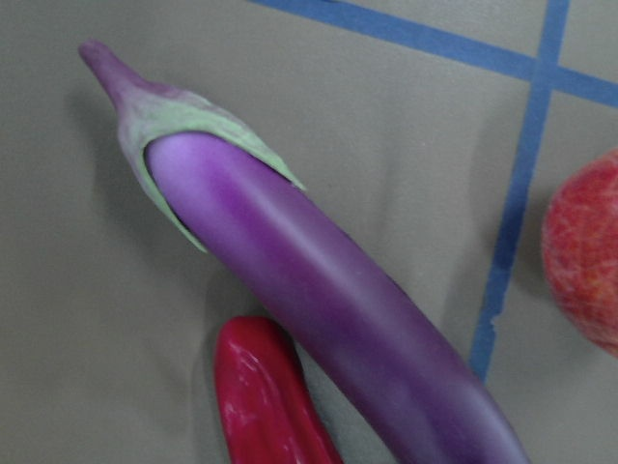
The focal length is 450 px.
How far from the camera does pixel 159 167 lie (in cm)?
13.1

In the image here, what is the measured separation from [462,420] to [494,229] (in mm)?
80

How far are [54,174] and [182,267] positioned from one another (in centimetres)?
5.5

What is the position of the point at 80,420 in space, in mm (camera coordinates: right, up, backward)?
(-83, -68, -163)

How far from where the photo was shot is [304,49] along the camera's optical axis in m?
0.168

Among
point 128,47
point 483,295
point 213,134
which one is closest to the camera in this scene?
point 213,134

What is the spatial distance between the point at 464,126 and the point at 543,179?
0.132 ft

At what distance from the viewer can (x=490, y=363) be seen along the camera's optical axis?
185mm

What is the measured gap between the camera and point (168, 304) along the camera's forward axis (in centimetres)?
16.6

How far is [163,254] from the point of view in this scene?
0.165m

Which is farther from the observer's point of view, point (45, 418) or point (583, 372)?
point (583, 372)

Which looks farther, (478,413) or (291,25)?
(291,25)

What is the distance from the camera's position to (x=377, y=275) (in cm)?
14.0

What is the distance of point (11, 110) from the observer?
0.507 feet

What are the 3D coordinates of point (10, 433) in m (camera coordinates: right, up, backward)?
(-0.108, -0.072, -0.160)

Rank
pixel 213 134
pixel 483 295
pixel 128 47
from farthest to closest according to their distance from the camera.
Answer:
pixel 483 295 → pixel 128 47 → pixel 213 134

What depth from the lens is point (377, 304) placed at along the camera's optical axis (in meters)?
0.135

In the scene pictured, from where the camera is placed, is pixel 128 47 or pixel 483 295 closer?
pixel 128 47

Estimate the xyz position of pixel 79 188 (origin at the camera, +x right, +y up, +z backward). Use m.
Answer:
(-0.081, 0.016, -0.159)

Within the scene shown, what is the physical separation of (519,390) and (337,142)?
0.420 feet

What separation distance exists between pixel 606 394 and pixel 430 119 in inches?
5.61

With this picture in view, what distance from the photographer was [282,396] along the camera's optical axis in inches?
5.87

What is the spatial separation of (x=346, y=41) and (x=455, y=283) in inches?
4.10
